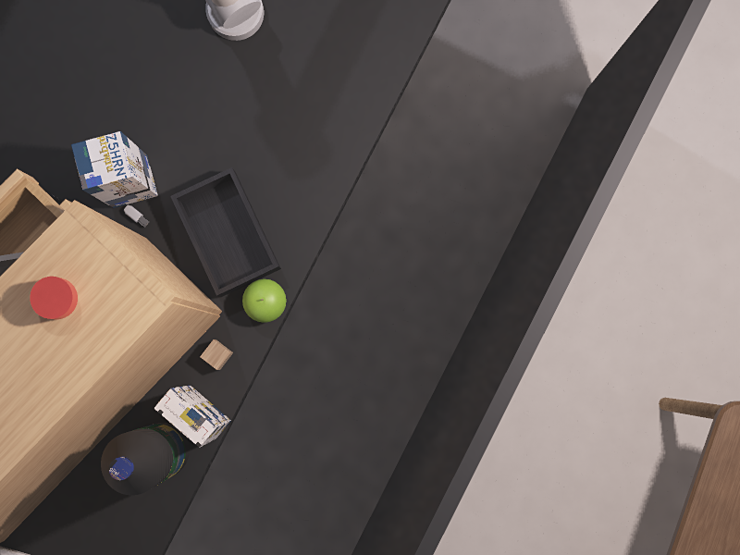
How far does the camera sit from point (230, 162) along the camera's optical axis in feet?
6.19

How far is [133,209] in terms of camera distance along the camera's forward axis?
6.134 feet

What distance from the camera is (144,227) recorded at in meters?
1.87

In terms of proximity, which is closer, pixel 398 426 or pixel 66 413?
pixel 66 413

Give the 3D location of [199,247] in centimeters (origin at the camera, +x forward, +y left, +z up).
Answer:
(182.5, 26.8, 4.7)

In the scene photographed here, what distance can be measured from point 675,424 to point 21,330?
5.113 feet

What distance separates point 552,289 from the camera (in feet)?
4.66

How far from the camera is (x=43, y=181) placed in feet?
6.19

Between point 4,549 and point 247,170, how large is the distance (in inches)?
28.11

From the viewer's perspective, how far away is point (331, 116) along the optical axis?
1893mm

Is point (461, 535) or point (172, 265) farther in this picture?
point (461, 535)

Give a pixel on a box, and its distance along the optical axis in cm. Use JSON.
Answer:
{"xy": [114, 169], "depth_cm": 168.1}

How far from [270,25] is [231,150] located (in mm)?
216

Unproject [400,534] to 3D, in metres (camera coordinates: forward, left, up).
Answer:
(1.680, -0.045, -0.371)

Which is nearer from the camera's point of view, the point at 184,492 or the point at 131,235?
the point at 131,235

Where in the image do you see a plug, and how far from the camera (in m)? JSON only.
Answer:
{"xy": [135, 215], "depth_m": 1.869}

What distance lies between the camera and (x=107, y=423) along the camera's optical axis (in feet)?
5.80

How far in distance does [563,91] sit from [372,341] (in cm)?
69.3

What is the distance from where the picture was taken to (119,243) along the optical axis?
55.91 inches
